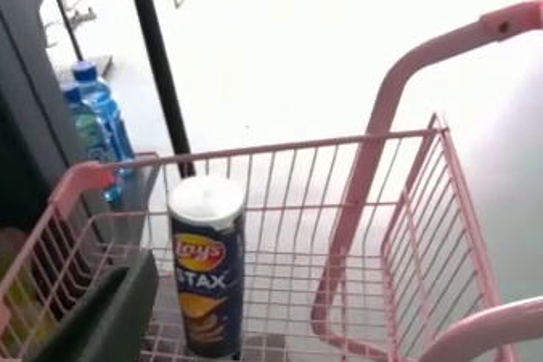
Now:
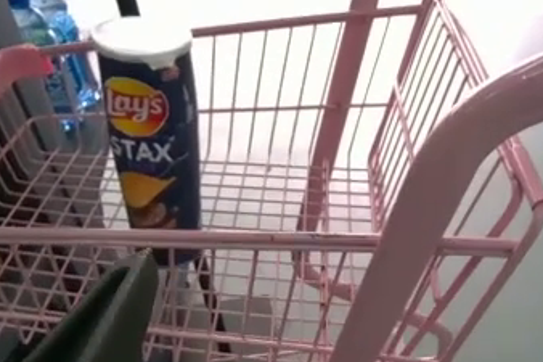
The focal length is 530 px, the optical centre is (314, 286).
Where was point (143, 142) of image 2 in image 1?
[203, 274]
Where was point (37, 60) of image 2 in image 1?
[100, 174]
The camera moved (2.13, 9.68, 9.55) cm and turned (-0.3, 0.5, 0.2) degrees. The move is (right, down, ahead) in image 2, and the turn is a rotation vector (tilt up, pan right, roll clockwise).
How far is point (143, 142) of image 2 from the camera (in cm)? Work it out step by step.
In image 1: (203, 274)
Lens distortion: small
Corrected for the turn = (203, 274) rotated by (0.3, -0.5, -0.2) degrees = (198, 272)
Parallax in y = 272 - 142 = 130 px
Pixels from centre = 272 - 286 = -14 px
Depth = (focal length × move down - pixels from centre × move ahead) / parallax = (530 × 9.68 - (-14) × 9.55) / 130 = (5130.4 - (-133.7)) / 130 = 5264.1 / 130 = 40.5 cm
